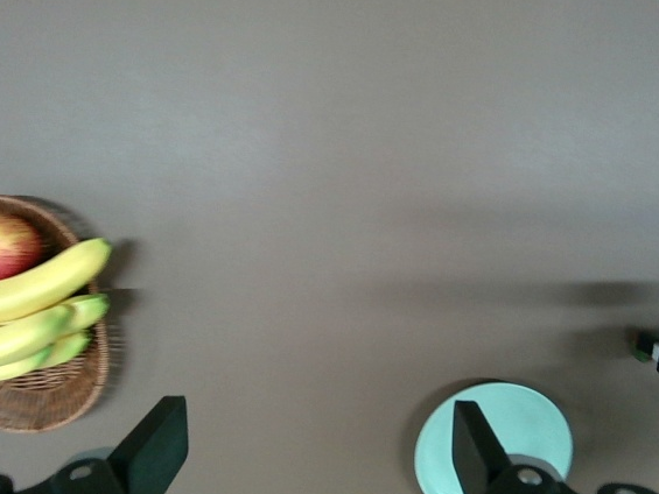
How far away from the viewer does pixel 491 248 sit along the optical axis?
534 millimetres

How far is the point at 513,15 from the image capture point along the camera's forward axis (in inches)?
19.38

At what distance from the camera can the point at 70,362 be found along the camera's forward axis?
0.553 metres

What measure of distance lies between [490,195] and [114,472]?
1.616 ft

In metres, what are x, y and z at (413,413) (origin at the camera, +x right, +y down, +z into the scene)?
(0.108, 0.213, 0.569)

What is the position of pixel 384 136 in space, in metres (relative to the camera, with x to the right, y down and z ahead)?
(0.063, -0.125, 0.515)

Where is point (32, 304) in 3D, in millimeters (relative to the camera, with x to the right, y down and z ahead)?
(-297, 58, 461)

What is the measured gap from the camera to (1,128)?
1.696 feet

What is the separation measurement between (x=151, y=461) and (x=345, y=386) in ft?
1.511

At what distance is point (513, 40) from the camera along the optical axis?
496 mm

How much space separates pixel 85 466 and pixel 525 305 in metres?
0.531

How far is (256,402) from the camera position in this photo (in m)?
0.569

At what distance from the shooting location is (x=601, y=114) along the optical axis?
0.508 m

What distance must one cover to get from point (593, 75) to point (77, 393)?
70.9cm

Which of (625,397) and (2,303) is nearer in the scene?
(2,303)

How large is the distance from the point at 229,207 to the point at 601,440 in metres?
0.564

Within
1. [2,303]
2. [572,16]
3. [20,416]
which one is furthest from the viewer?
[20,416]

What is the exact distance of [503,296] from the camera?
21.41 inches

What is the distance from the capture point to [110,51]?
1.650ft

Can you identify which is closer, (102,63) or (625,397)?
(102,63)

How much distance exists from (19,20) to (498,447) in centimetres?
61.2

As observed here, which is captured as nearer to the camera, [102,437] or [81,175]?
[81,175]

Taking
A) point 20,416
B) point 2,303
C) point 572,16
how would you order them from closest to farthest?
point 2,303
point 572,16
point 20,416
